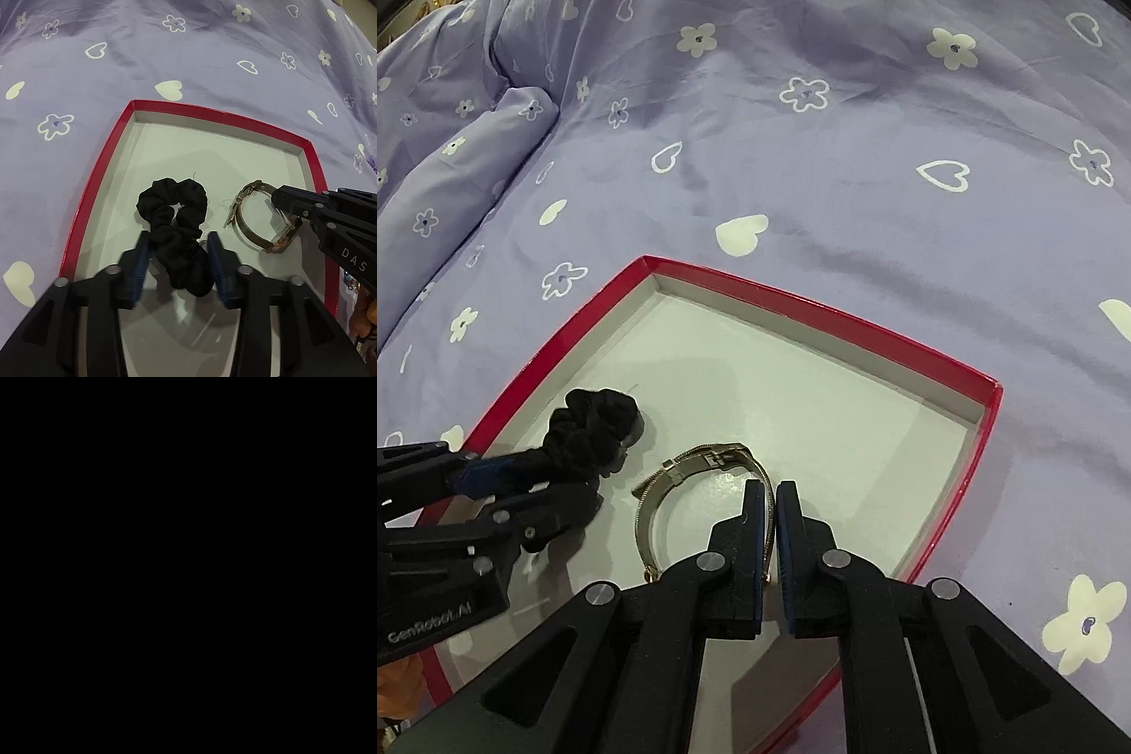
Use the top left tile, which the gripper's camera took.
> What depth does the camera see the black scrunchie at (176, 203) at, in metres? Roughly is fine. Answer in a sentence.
The black scrunchie at (176, 203) is at a depth of 0.13 m.
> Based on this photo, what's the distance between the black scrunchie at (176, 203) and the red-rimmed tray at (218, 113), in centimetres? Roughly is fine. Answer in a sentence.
The straight-line distance between the black scrunchie at (176, 203) and the red-rimmed tray at (218, 113) is 11 cm.
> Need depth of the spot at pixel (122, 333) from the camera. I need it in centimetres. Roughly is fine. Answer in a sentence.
In this image, the depth of the spot at pixel (122, 333) is roughly 9 cm.
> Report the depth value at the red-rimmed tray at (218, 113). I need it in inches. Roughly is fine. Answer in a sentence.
Relative to the camera, the red-rimmed tray at (218, 113) sits at a depth of 7 in.
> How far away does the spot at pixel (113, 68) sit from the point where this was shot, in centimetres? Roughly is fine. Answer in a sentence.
From where the picture was taken, the spot at pixel (113, 68) is about 19 cm away.
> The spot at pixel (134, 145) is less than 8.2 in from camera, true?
yep
